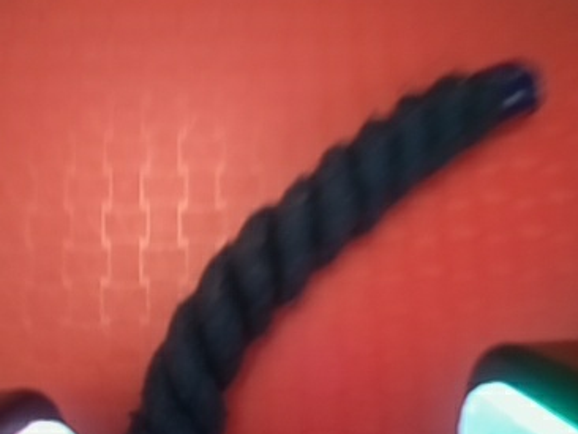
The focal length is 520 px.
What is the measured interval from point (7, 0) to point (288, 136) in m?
0.074

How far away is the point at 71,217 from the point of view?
4.37 inches

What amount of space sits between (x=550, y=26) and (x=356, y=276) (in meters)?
0.081

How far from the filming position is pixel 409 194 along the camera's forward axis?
11.7 cm

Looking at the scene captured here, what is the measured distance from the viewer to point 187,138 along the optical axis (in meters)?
0.116

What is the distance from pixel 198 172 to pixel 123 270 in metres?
0.027

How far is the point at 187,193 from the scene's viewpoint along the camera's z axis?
0.114 metres

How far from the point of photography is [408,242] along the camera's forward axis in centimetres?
11.6

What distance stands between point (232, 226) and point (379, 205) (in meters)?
0.032

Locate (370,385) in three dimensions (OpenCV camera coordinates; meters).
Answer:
(0.017, 0.036, 0.109)

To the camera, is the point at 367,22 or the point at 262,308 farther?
the point at 367,22

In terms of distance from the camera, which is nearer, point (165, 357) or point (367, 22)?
point (165, 357)

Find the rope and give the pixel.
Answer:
(245,281)

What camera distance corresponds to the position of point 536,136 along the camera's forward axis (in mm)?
123

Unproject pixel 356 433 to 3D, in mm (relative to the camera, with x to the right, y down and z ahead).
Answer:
(14, 45, 107)

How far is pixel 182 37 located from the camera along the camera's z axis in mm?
121

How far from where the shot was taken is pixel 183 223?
0.113m
